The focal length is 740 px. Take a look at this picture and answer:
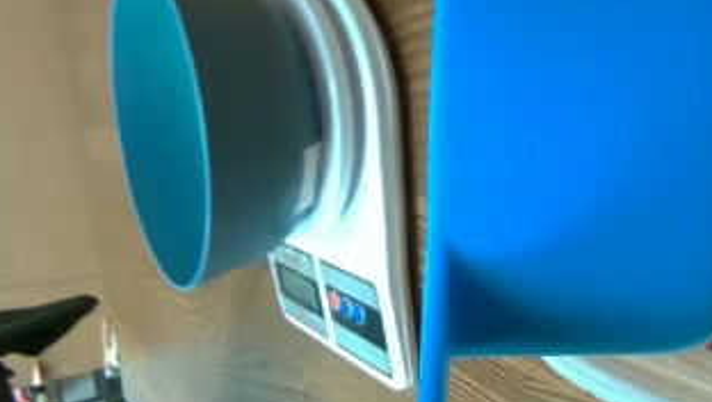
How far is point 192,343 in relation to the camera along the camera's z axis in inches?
31.11

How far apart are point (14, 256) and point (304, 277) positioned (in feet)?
2.507

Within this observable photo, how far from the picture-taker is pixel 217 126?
12.35 inches

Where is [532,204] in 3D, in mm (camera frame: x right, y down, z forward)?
(23, 0, 92)

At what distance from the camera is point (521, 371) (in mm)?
318

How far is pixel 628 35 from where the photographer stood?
92 mm

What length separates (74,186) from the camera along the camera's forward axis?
110.2 centimetres

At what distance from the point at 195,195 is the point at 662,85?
1.266ft

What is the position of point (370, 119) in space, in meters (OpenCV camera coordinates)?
(0.008, -0.039, 0.356)

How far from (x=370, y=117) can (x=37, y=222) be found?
866 mm

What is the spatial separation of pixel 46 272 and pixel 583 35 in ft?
3.713

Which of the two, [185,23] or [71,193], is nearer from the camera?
[185,23]

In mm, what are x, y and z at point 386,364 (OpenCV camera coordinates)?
(17, 86, 393)

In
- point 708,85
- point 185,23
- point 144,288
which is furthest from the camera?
point 144,288

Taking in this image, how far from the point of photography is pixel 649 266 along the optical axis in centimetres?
9.4

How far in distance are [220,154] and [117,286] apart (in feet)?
2.749

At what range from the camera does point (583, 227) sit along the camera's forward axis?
0.304ft

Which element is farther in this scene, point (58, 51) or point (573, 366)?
point (58, 51)

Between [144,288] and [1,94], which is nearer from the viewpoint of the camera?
[144,288]

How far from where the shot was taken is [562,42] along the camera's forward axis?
0.302ft

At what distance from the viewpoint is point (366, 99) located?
35.5 centimetres

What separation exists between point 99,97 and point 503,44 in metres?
0.945

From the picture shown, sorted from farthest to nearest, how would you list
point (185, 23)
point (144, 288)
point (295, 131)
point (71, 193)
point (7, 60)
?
point (71, 193)
point (7, 60)
point (144, 288)
point (295, 131)
point (185, 23)
